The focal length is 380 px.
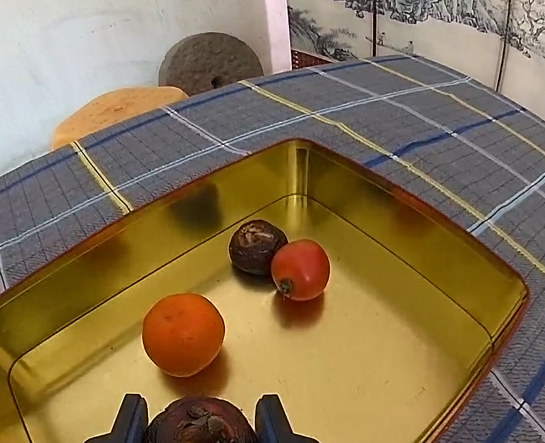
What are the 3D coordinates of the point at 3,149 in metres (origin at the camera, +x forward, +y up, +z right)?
(1.269, 0.358, -1.058)

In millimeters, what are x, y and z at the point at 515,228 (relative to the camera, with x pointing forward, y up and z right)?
(266, 6, 198)

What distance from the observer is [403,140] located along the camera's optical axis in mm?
357

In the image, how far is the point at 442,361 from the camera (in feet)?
0.59

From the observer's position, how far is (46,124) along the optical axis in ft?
4.39

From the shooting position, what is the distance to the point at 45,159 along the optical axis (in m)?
0.36

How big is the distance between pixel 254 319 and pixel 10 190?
0.29 metres

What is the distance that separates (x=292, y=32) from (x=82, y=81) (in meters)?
0.93

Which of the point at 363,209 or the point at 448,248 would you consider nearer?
the point at 448,248

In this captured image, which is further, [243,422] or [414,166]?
[414,166]

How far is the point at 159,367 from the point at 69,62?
149.7cm

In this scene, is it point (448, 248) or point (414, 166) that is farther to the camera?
point (414, 166)

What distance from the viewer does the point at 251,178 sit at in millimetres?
245

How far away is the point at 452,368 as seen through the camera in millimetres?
178

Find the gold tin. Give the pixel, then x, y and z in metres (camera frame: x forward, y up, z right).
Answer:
(508,284), at (0.168, -0.024, 0.122)

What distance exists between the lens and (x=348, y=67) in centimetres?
53.1

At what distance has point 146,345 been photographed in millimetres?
164

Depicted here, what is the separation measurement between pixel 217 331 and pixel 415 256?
0.420ft
